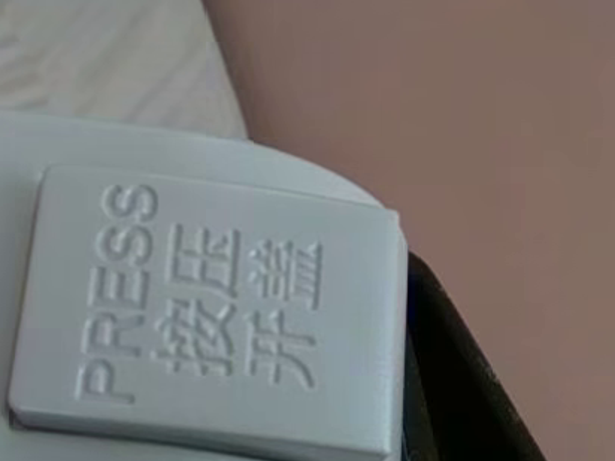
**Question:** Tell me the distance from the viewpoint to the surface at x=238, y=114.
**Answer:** Roughly 21.9 in from the viewpoint.

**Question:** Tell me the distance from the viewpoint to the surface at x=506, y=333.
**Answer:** Roughly 23.4 in from the viewpoint.

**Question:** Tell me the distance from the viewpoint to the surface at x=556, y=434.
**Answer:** Roughly 24.7 in from the viewpoint.

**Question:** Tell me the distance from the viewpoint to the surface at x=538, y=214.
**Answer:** Roughly 21.1 in from the viewpoint.

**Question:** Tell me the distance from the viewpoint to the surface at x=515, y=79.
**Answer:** Roughly 19.5 in from the viewpoint.

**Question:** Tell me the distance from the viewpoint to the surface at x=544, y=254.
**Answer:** Roughly 21.7 in from the viewpoint.

